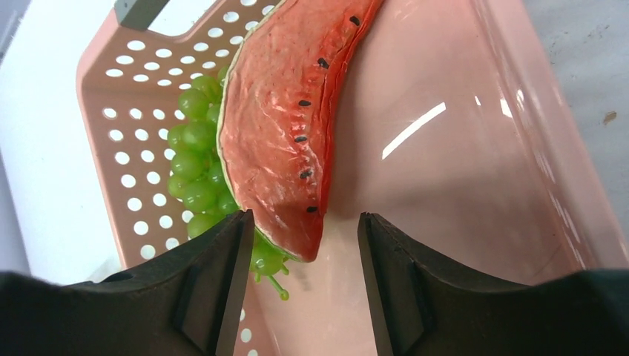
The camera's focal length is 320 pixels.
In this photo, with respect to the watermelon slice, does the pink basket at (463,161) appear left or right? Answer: right
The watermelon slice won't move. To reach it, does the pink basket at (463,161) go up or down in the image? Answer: up
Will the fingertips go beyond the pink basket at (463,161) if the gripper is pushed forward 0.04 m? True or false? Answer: True
